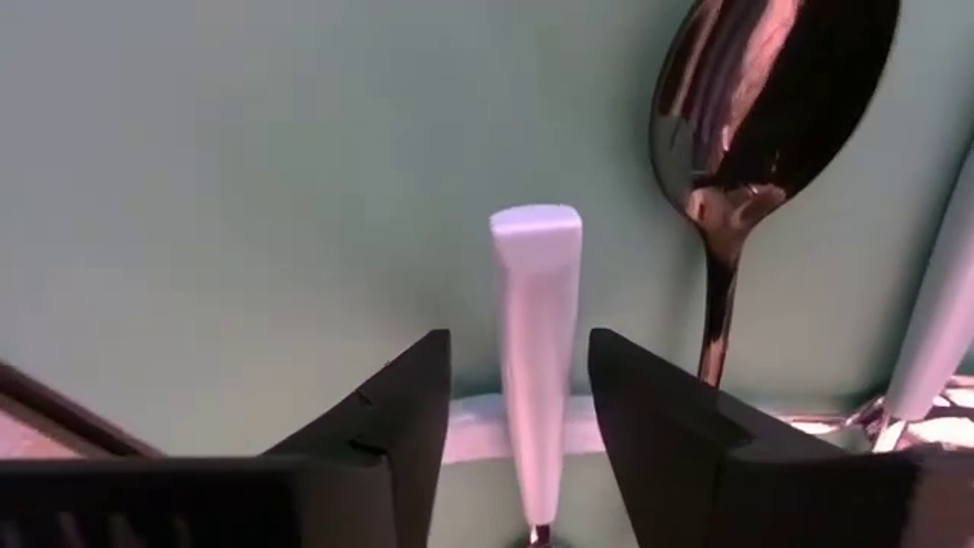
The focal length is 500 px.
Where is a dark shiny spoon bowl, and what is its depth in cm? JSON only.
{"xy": [761, 92], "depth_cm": 8.1}
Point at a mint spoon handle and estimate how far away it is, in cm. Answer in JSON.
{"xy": [536, 305], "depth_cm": 9.3}
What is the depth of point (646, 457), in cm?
8.0
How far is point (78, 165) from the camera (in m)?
0.100
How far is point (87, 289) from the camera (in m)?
0.113
